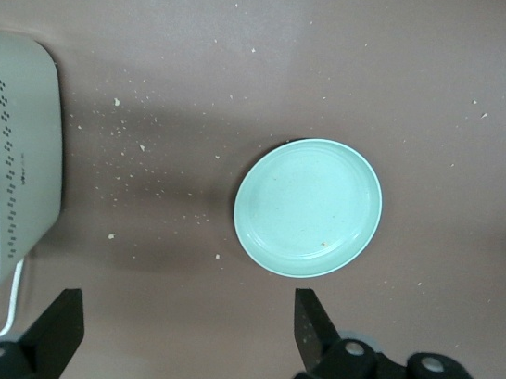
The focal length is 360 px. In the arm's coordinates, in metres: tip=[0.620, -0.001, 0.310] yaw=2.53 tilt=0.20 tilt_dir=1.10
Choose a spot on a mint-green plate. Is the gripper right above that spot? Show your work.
Mint-green plate: at (309, 203)
Spot straight below the gripper: (197, 139)
Offset right in the picture: about 0.151 m
Offset up in the picture: about -0.094 m
Picture right, in the arm's axes = (cos(yaw), sin(yaw)) = (cos(2.53), sin(2.53)) = (-0.819, 0.574)
Picture up, in the arm's axes = (-sin(yaw), cos(yaw)) = (-0.574, -0.819)
Move = offset right * picture right + offset up * picture up = 0.151 * (-0.819, 0.574) + (-0.094) * (-0.574, -0.819) = (-0.070, 0.164) m
Target = tip + move = (0.620, -0.001) + (-0.070, 0.164) = (0.550, 0.163) m
Length of the move = sqrt((-0.070)^2 + 0.164^2) = 0.178 m
Lined up (within 0.02 m)? 0.178 >= 0.02, so no
